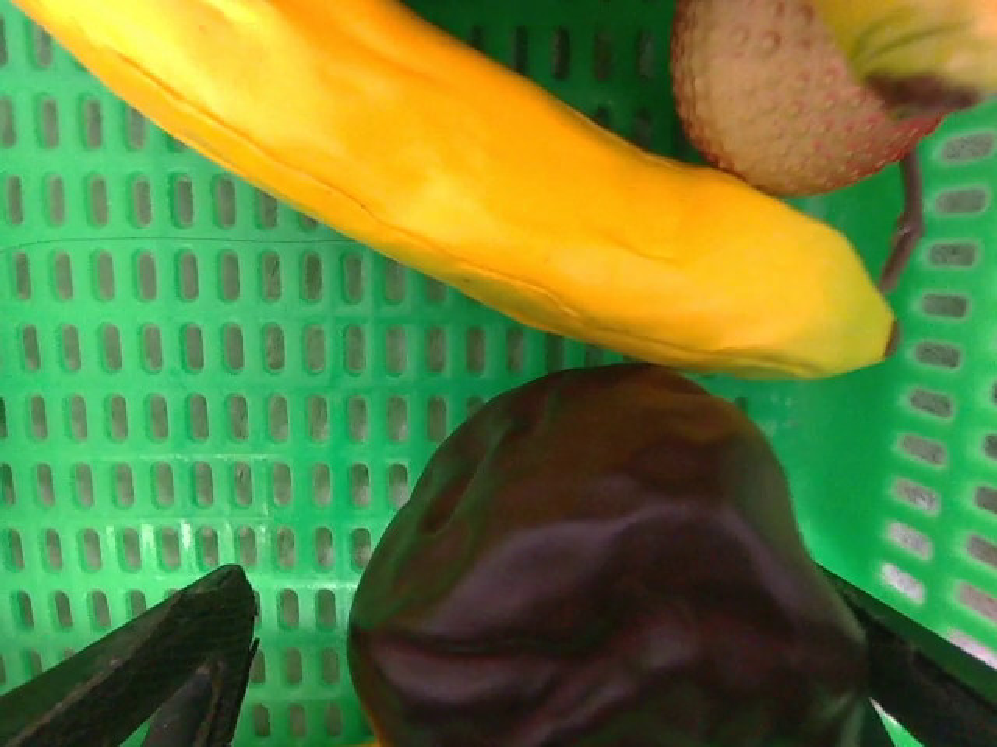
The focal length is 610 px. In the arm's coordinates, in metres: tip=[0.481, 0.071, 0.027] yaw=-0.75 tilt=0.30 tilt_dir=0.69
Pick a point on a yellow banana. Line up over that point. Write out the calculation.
Yellow banana: at (468, 203)
Where the gripper would land: (517, 596)
Gap right in the image ≈ -0.006 m
Gap up in the image ≈ 0.060 m
Image right, in the arm's axes = (cos(yaw), sin(yaw)) = (cos(-0.75), sin(-0.75)) = (0.732, -0.682)
Image up, in the arm's axes = (-sin(yaw), cos(yaw)) = (0.682, 0.732)
Move = gap right · image right + gap up · image up = -0.006 · (0.732, -0.682) + 0.060 · (0.682, 0.732) = (0.037, 0.048) m
New position = tip + move = (0.481, 0.071) + (0.037, 0.048) = (0.518, 0.119) m
Distance to move = √(0.037² + 0.048²) = 0.061 m
Lined up before the move (within 0.02 m)? 0.061 ≥ 0.02, so no
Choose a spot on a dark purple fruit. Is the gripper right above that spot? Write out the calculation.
Dark purple fruit: at (609, 561)
Where the gripper would land: (517, 596)
Gap right in the image ≈ 0.010 m
Gap up in the image ≈ 0.017 m
Image right, in the arm's axes = (cos(yaw), sin(yaw)) = (cos(-0.75), sin(-0.75)) = (0.732, -0.682)
Image up, in the arm's axes = (-sin(yaw), cos(yaw)) = (0.682, 0.732)
Move = gap right · image right + gap up · image up = 0.010 · (0.732, -0.682) + 0.017 · (0.682, 0.732) = (0.019, 0.006) m
New position = tip + move = (0.481, 0.071) + (0.019, 0.006) = (0.500, 0.077) m
Distance to move = √(0.019² + 0.006²) = 0.01992 m
Lined up (within 0.02 m)? 0.01992 < 0.02, so yes
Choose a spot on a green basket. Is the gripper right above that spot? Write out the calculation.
Green basket: at (155, 405)
Where the gripper would land: (517, 596)
Gap right in the image ≈ -0.074 m
Gap up in the image ≈ 0.024 m
Image right, in the arm's axes = (cos(yaw), sin(yaw)) = (cos(-0.75), sin(-0.75)) = (0.732, -0.682)
Image up, in the arm's axes = (-sin(yaw), cos(yaw)) = (0.682, 0.732)
Move = gap right · image right + gap up · image up = -0.074 · (0.732, -0.682) + 0.024 · (0.682, 0.732) = (-0.038, 0.068) m
New position = tip + move = (0.481, 0.071) + (-0.038, 0.068) = (0.443, 0.139) m
Distance to move = √((-0.038)² + 0.068²) = 0.078 m
Lined up (within 0.02 m)? 0.078 ≥ 0.02, so no
